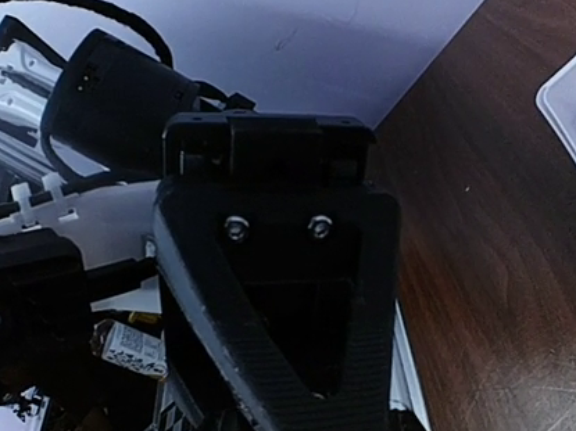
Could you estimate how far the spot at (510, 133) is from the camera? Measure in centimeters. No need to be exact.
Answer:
35cm.
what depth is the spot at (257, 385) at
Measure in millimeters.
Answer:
83mm.
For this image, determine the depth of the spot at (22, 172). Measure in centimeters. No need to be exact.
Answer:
63cm.
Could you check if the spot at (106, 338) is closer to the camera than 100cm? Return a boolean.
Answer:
True
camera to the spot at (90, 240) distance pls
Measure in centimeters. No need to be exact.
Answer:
14cm.
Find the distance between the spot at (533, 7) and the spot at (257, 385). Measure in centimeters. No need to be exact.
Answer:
45cm.
